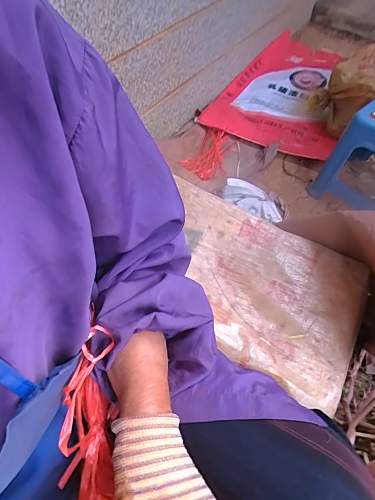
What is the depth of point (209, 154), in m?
1.137
